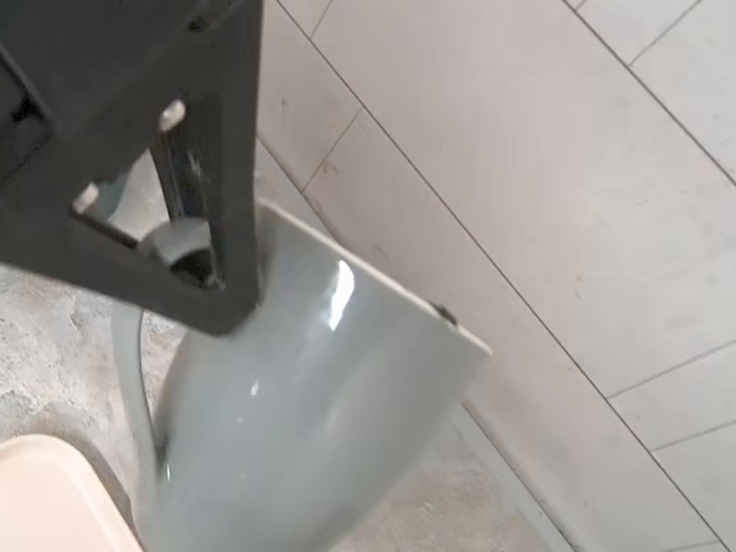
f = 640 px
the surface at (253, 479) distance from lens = 6.5 inches.
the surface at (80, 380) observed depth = 13.4 inches.
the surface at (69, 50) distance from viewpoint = 3.1 inches.
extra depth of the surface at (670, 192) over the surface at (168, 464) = 8.9 inches.
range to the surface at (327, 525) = 6.8 inches.
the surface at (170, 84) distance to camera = 4.2 inches.
